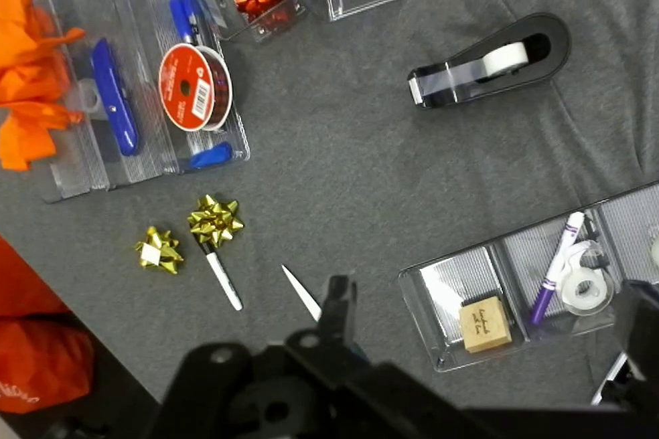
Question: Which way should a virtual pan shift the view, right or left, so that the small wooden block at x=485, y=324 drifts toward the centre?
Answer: Right.

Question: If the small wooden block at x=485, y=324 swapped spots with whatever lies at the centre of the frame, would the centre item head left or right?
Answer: Right.

